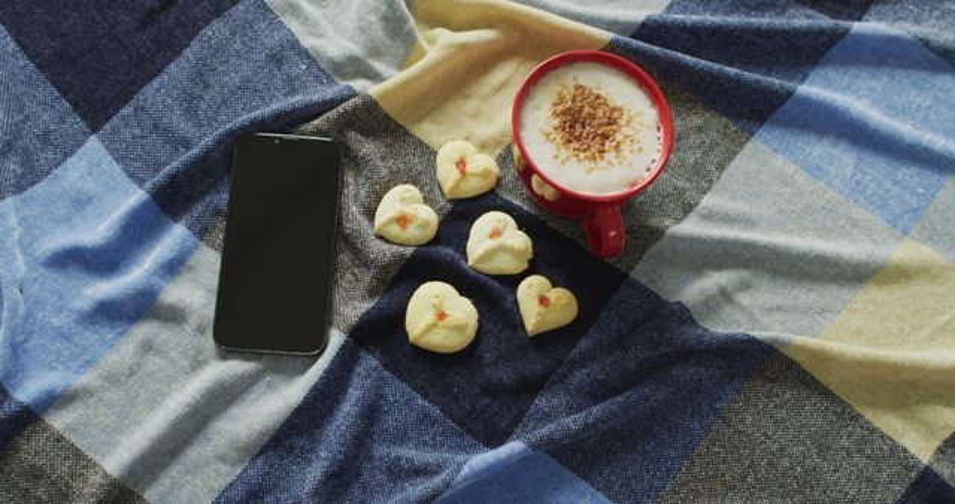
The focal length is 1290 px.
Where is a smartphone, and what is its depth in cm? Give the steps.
Pixel: (279, 245)
Endpoints: (267, 351), (291, 136)
Apparent size = sqrt((291 - 267)^2 + (351 - 136)^2) = 216 px
Real size ≈ 14.8 cm
Distance from the camera = focal length * real size / apparent size = 1290 * 14.8 / 216 = 88.4 cm
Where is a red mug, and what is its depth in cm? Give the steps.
Pixel: (582, 202)
Endpoints: (590, 51), (594, 252)
Apparent size = sqrt((594 - 590)^2 + (252 - 51)^2) = 201 px
Real size ≈ 13.3 cm
Distance from the camera = focal length * real size / apparent size = 1290 * 13.3 / 201 = 85.4 cm
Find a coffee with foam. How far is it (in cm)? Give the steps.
Pixel: (591, 128)
Endpoints: (527, 96), (655, 161)
Apparent size = sqrt((655 - 527)^2 + (161 - 96)^2) = 144 px
Real size ≈ 9.3 cm
Distance from the camera = focal length * real size / apparent size = 1290 * 9.3 / 144 = 83.3 cm
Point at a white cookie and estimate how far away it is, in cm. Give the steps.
Pixel: (440, 318)
Endpoints: (409, 300), (473, 339)
Apparent size = sqrt((473 - 409)^2 + (339 - 300)^2) = 75 px
Real size ≈ 5.0 cm
Distance from the camera = focal length * real size / apparent size = 1290 * 5.0 / 75 = 86.0 cm
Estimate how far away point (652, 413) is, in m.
0.864
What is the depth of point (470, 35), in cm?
91.7
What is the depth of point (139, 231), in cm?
88.8
